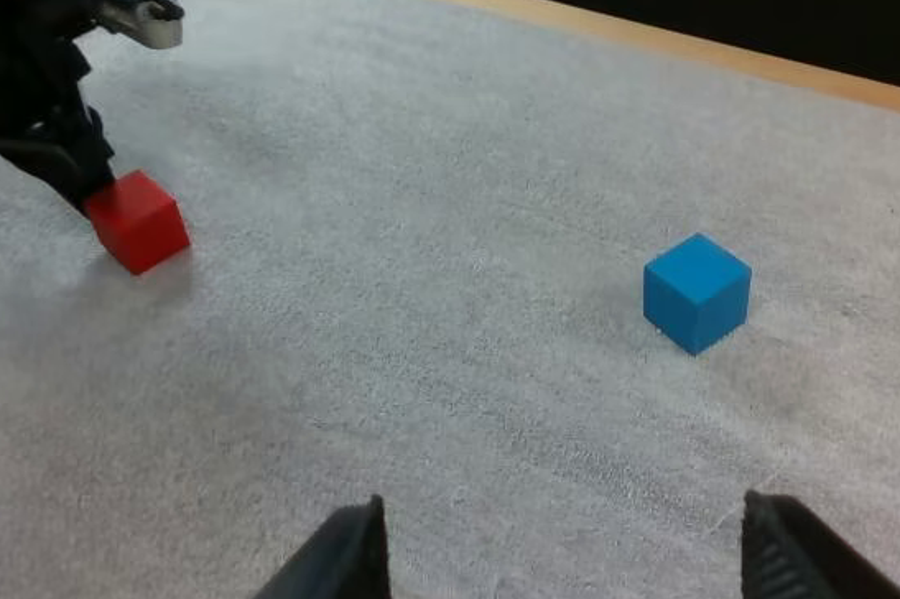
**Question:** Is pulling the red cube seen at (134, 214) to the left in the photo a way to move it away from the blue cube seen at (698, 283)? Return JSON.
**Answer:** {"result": "yes"}

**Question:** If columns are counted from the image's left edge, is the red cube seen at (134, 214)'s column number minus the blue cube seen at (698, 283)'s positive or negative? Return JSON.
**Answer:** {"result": "negative"}

